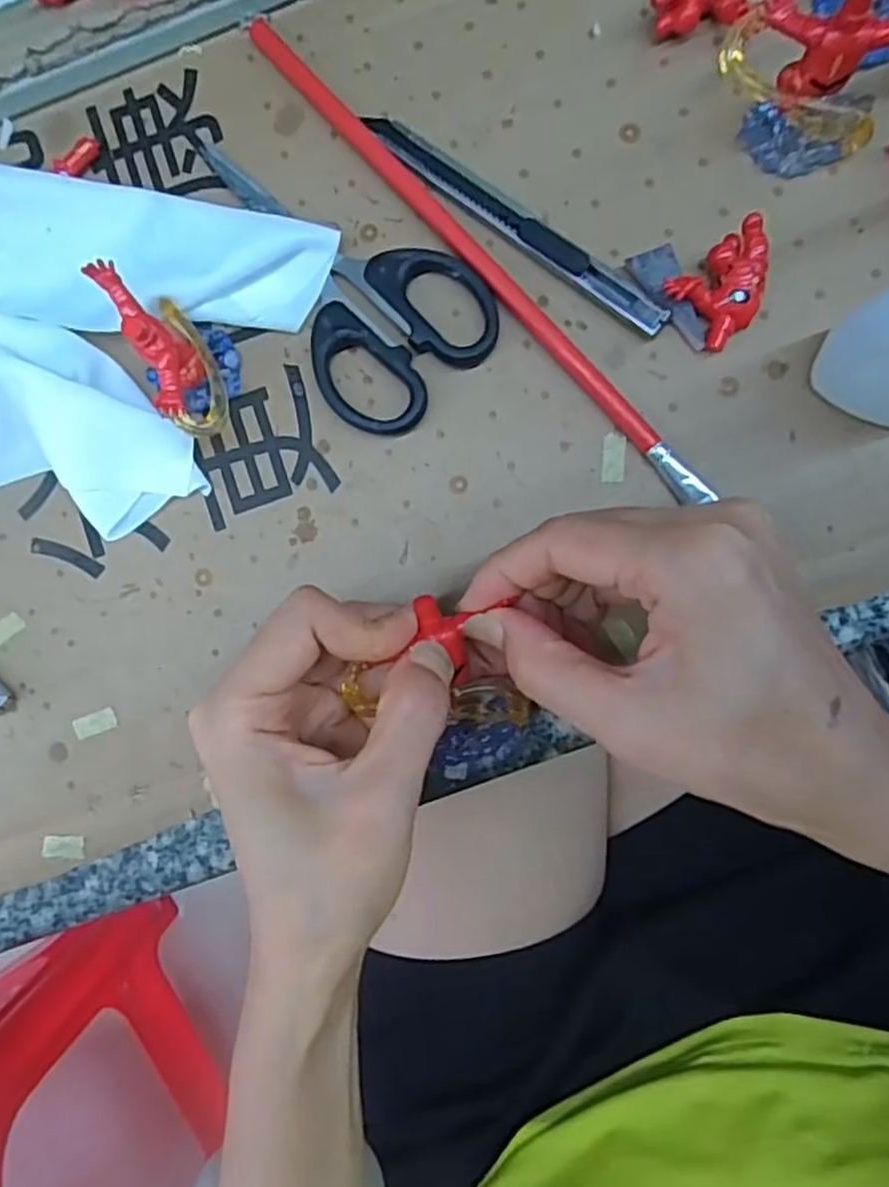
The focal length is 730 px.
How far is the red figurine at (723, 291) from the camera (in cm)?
25.1
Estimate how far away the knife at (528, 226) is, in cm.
26.2
